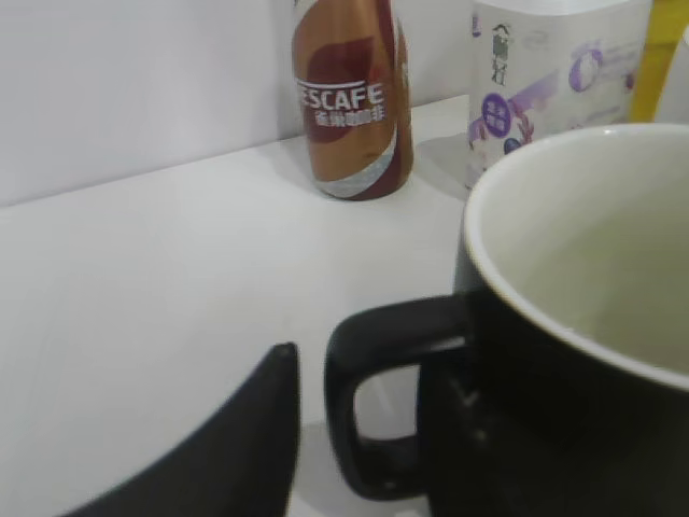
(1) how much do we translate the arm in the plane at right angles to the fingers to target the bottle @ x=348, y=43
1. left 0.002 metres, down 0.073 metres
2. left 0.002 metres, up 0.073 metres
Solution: 2
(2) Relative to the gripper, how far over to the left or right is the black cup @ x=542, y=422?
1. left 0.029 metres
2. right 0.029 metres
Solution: 2
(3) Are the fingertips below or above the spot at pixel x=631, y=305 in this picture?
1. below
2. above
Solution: 1
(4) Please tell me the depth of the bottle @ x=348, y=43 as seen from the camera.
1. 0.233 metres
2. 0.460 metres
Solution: 1
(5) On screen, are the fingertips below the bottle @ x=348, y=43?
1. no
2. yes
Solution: 2
